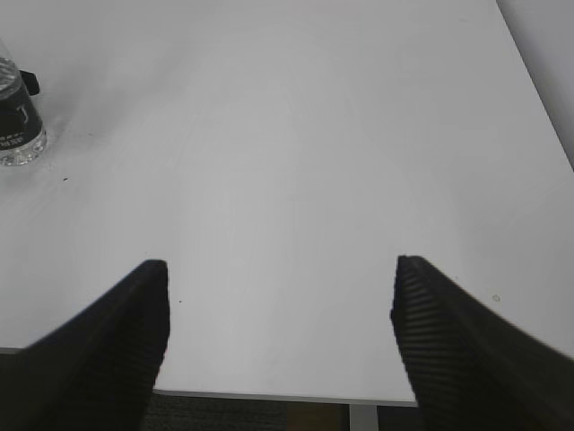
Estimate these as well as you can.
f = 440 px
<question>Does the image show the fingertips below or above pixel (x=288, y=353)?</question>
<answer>In the image, the fingertips are above pixel (x=288, y=353).</answer>
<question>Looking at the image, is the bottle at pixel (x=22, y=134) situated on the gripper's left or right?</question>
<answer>I'd say left.</answer>
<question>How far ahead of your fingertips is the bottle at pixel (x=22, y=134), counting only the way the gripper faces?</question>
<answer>0.306 m from the fingertips.</answer>
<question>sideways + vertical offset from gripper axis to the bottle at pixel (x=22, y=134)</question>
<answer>Move 0.237 m left and 0.042 m down.</answer>
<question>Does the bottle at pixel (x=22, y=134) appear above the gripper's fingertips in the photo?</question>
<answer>Yes.</answer>
